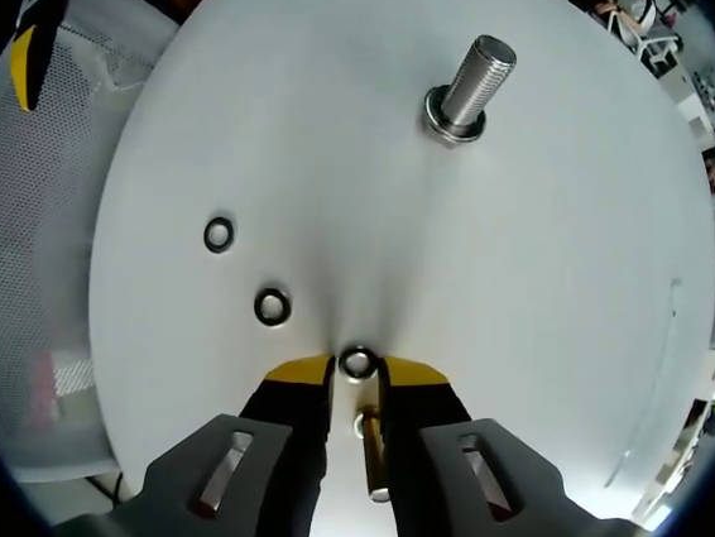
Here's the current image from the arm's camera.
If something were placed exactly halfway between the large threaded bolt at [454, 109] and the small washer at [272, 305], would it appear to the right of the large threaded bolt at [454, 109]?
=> no
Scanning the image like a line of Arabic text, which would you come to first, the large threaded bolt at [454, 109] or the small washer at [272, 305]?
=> the large threaded bolt
